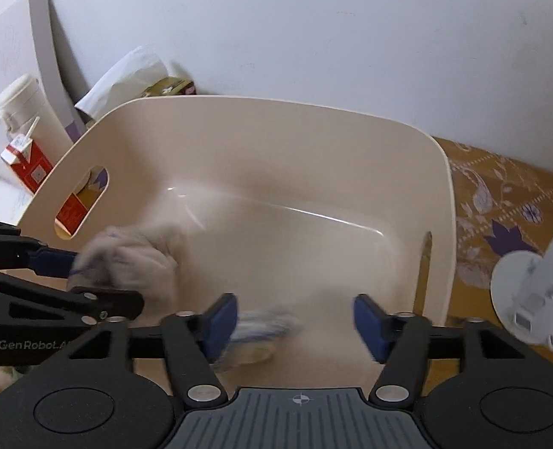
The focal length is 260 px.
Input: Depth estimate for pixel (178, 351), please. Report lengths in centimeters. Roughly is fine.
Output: The camera is separated from pixel (178, 351) by 7 cm.
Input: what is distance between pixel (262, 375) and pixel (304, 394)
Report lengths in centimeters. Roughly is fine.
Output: A string stretched from pixel (262, 375) to pixel (304, 394) would measure 14 cm.
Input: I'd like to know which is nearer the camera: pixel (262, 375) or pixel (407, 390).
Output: Of pixel (262, 375) and pixel (407, 390), nearest the camera position is pixel (407, 390).
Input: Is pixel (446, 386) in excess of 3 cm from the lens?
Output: Yes.
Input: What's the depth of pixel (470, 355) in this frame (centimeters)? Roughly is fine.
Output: In camera coordinates, pixel (470, 355) has a depth of 6 cm.
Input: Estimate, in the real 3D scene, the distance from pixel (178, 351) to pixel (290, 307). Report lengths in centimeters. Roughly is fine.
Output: Straight-line distance, pixel (178, 351) to pixel (290, 307): 14 cm.
